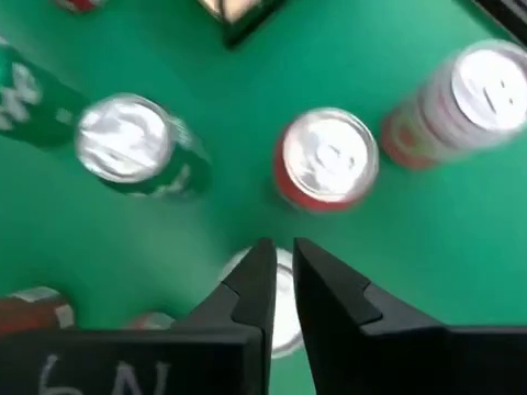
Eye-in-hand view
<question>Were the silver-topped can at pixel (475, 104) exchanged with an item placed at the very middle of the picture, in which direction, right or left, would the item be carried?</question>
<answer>right</answer>
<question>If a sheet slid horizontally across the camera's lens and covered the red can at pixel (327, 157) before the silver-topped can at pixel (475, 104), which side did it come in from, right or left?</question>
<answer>left</answer>
